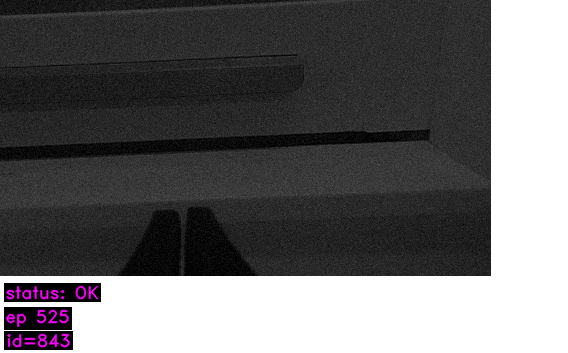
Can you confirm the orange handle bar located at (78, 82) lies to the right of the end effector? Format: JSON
{"estimate": false}

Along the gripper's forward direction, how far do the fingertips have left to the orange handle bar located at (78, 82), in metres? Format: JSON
{"estimate_m": 0.265}

